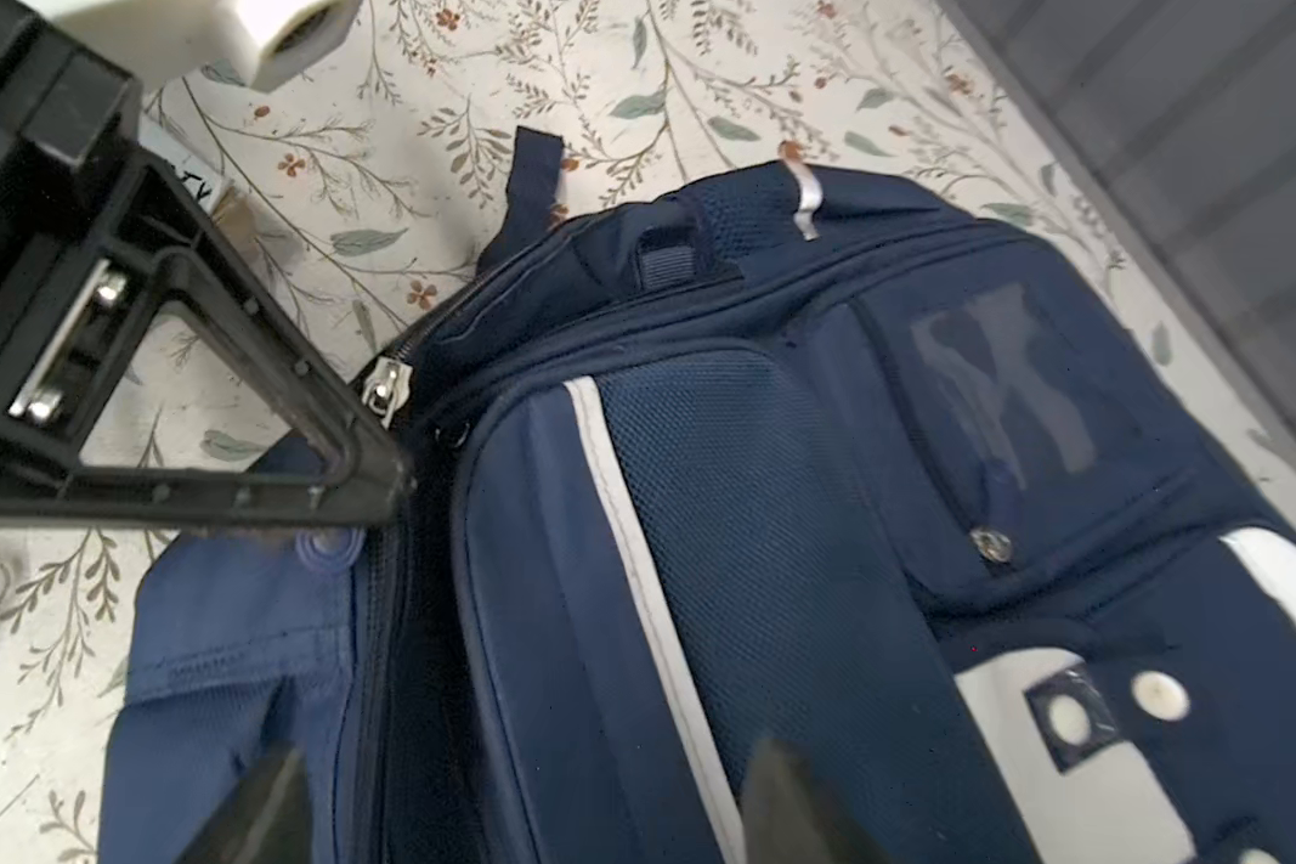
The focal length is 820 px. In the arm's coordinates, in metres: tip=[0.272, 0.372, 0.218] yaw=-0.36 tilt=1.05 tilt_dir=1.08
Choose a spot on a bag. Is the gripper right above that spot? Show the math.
Bag: pixel (826, 495)
Where the gripper would land: (383, 847)
Offset right in the image: about 0.133 m
Offset up in the image: about 0.093 m
Image right, in the arm's axes = (cos(yaw), sin(yaw)) = (cos(-0.36), sin(-0.36)) = (0.936, -0.352)
Image up, in the arm's axes = (-sin(yaw), cos(yaw)) = (0.352, 0.936)
Move = offset right * image right + offset up * image up = 0.133 * (0.936, -0.352) + 0.093 * (0.352, 0.936) = (0.157, 0.040) m
New position = tip + move = (0.272, 0.372) + (0.157, 0.040) = (0.429, 0.412) m
Distance to move = sqrt(0.157^2 + 0.040^2) = 0.162 m
Lined up (within 0.02 m)? 0.162 >= 0.02, so no
